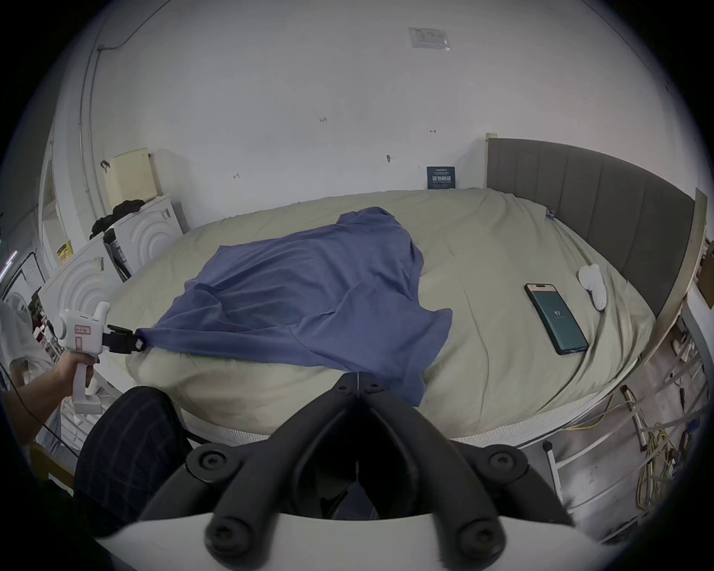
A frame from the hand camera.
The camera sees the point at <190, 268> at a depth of 60.7 cm.
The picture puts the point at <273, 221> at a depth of 88.0 cm.
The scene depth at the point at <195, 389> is 24.2 cm.
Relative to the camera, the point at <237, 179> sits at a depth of 115.2 cm.
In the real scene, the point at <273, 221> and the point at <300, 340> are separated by 75.7 cm, point to point.
